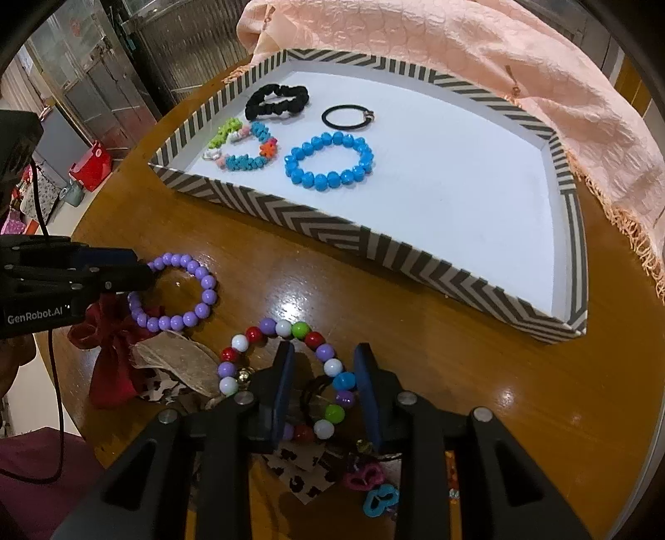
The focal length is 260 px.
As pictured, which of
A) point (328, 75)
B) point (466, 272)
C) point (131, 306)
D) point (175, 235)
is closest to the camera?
point (466, 272)

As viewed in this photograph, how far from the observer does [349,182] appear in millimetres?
162

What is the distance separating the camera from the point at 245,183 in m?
0.18

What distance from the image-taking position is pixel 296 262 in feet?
0.50

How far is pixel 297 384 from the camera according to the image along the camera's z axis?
0.13m

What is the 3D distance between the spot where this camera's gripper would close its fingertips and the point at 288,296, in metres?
0.04

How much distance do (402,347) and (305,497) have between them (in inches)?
3.75

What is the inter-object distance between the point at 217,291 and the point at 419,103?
0.835ft

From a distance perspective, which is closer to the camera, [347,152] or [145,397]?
[145,397]

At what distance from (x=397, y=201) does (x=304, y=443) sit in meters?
0.15

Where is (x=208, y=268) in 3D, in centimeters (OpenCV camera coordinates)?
(-7.5, -1.0, 15.7)

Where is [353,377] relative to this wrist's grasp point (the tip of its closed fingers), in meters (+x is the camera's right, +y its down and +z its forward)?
(0.015, 0.009, -0.011)

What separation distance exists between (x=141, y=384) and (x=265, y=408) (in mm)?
107

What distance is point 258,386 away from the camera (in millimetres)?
85

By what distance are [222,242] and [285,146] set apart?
0.10m

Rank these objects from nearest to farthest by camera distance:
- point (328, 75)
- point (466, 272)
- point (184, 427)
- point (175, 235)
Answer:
point (184, 427), point (466, 272), point (175, 235), point (328, 75)

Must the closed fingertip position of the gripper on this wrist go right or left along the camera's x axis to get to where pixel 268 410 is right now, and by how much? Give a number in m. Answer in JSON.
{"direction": "left", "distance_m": 0.018}

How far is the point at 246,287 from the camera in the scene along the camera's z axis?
5.90 inches

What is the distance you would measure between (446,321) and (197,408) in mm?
144

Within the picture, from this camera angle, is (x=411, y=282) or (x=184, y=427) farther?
(x=411, y=282)

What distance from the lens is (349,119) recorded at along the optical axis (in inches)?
7.58

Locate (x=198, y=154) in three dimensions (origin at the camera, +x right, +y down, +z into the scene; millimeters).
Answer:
(-113, -119, 194)

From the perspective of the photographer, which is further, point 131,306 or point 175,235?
point 175,235

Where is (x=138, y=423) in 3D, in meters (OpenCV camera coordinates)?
(-0.129, 0.099, 0.125)

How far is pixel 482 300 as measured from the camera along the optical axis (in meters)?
0.11

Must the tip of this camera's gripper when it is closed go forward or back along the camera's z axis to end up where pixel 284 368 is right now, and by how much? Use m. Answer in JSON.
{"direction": "back", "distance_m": 0.032}

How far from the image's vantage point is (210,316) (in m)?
0.15
